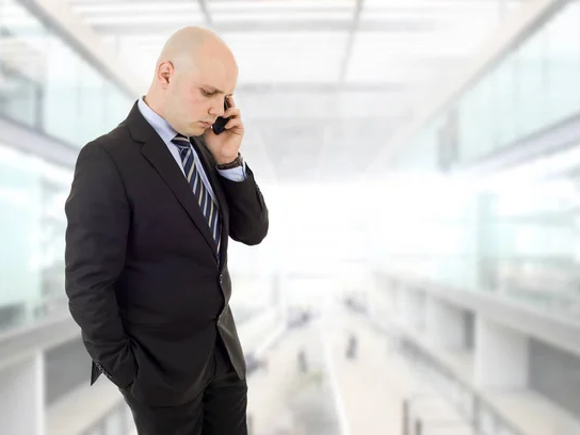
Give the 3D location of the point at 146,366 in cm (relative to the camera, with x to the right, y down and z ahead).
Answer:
(-27, 28, 110)

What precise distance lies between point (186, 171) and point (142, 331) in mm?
329

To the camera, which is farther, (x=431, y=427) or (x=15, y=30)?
(x=431, y=427)

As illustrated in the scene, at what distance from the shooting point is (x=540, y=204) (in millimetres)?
4000

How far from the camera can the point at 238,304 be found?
25.9 ft

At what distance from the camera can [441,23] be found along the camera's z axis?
12.8 ft

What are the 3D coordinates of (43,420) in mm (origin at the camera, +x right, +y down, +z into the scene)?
(-1386, 1141, 3317)

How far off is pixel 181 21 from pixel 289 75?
1.30 metres

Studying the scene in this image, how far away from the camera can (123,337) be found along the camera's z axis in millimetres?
1067

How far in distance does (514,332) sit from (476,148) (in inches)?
73.7

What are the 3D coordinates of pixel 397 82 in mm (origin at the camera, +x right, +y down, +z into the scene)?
(911, -1146, 4961)

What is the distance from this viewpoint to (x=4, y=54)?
2.59 meters

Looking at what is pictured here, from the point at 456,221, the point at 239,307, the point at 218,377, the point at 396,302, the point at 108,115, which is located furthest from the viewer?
the point at 396,302

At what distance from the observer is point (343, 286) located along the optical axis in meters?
8.53

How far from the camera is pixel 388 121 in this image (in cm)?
616

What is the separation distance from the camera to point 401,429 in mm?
4645

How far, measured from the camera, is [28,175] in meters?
2.80

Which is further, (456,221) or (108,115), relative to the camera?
(456,221)

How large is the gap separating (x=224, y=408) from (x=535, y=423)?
14.1 feet

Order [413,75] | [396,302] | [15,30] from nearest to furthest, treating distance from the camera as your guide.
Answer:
[15,30] → [413,75] → [396,302]

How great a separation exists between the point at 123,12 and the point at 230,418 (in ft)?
8.75

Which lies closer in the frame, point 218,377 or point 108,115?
point 218,377

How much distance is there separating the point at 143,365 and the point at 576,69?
302 cm
